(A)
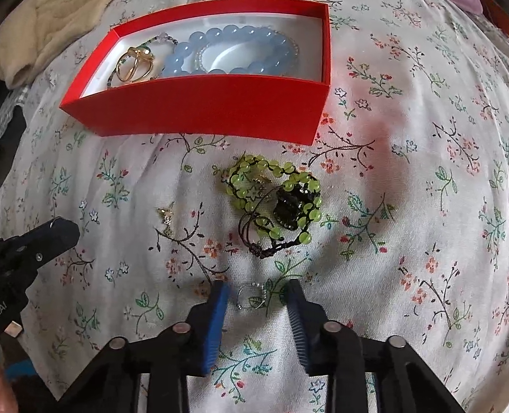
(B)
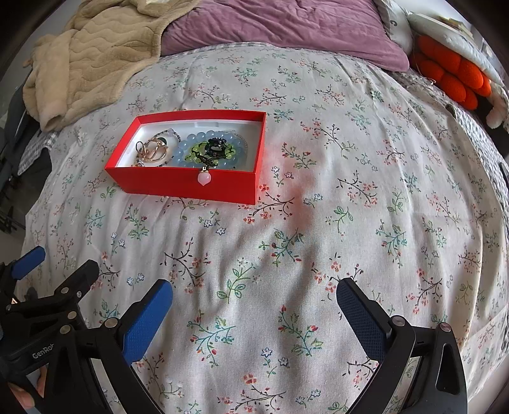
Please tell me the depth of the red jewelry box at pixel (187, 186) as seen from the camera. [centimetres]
Roughly 19.3 centimeters from the viewpoint.
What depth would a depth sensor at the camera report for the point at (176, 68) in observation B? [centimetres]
30.1 centimeters, roughly.
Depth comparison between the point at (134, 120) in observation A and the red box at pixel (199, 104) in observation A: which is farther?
The point at (134, 120) in observation A lies farther out.
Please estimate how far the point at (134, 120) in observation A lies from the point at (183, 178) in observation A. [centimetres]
roughly 5.7 centimeters
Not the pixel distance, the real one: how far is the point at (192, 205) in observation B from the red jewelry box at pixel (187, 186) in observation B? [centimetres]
About 2.6 centimeters.
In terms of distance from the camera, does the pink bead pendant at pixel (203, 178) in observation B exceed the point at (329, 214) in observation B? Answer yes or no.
No
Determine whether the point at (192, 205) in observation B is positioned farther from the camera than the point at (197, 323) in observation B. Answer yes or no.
Yes
